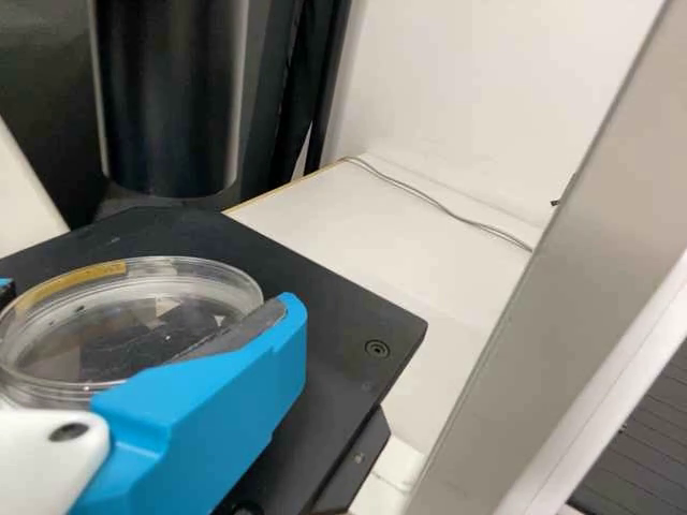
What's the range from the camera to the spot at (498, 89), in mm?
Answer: 704 millimetres.
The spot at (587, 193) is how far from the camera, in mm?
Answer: 99 millimetres or so.
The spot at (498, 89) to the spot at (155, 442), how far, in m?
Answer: roughly 0.734 metres
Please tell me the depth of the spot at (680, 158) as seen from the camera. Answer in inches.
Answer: 3.4 inches, roughly.
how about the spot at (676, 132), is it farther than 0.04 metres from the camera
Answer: Yes
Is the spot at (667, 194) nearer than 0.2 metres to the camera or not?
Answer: Yes
